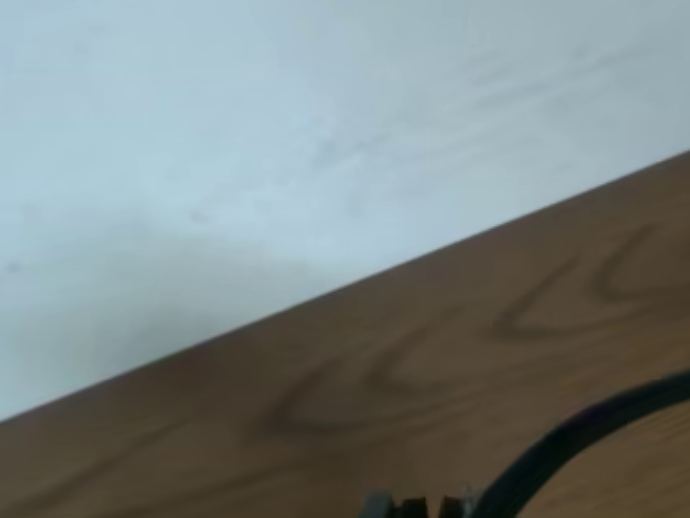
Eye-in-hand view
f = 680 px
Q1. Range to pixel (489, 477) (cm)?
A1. Estimated at 47.4 centimetres.

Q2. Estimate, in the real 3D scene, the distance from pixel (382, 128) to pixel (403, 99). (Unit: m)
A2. My estimate is 0.027 metres.

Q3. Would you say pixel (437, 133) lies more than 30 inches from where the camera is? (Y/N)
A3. N.

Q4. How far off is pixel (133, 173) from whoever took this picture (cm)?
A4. Depth: 46.2 centimetres.

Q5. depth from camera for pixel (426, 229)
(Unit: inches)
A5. About 23.4 inches.

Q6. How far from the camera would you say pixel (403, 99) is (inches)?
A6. The depth is 19.3 inches.

